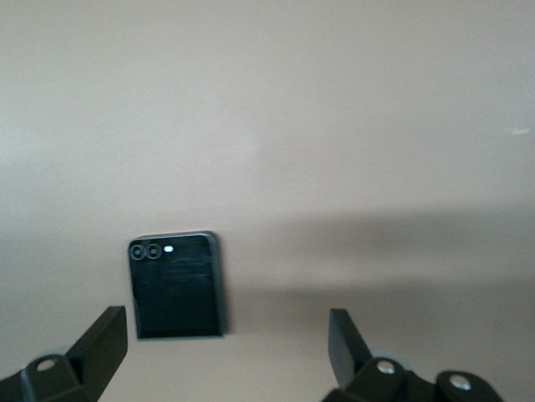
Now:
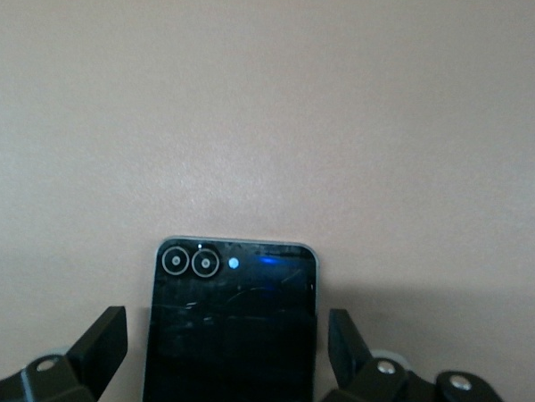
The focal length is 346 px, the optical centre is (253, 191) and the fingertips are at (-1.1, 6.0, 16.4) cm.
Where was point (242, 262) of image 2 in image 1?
[173, 247]
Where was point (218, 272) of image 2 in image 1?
[161, 255]
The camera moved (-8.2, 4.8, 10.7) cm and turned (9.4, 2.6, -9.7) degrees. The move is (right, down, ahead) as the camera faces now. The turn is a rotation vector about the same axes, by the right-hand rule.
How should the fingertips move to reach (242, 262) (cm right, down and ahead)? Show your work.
Same point in image 1: (173, 247)
Lens distortion: small
Corrected for the turn = (173, 247) rotated by (-9.4, -2.6, 9.7) degrees = (139, 292)
Shift in x = 139 - 242 = -103 px
Pixels from centre = 139 - 253 = -114 px
Depth = (focal length * move right - pixels from centre * move ahead) / shift = (346 * (-8.2) - (-114) * 10.7) / (-103) = (-2837.2 - (-1219.8)) / (-103) = -1617.4 / (-103) = 15.7 cm
Right of the camera = (x - centre x) * depth / focal length = (242 - 253) * 15.7 / 346 = -0.5 cm
Down from the camera = (y - centre y) * depth / focal length = (262 - 191) * 15.7 / 346 = 3.2 cm
From the fingertips = (right, down, depth) - fingertips = (-0.5, 3.2, 15.7) - (-1.1, 6.0, 16.4) = (0.6, -2.8, -0.7) cm
Between the fingers? no
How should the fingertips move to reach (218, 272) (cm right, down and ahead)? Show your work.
Same point in image 1: (161, 255)
Lens distortion: small
Corrected for the turn = (161, 255) rotated by (-9.4, -2.6, 9.7) degrees = (125, 298)
Shift in x = 125 - 218 = -93 px
Pixels from centre = 125 - 253 = -128 px
Depth = (focal length * move right - pixels from centre * move ahead) / shift = (346 * (-8.2) - (-128) * 10.7) / (-93) = (-2837.2 - (-1369.6)) / (-93) = -1467.6 / (-93) = 15.8 cm
Right of the camera = (x - centre x) * depth / focal length = (218 - 253) * 15.8 / 346 = -1.6 cm
Down from the camera = (y - centre y) * depth / focal length = (272 - 191) * 15.8 / 346 = 3.7 cm
From the fingertips = (right, down, depth) - fingertips = (-1.6, 3.7, 15.8) - (-1.1, 6.0, 16.4) = (-0.5, -2.3, -0.6) cm
Between the fingers? no
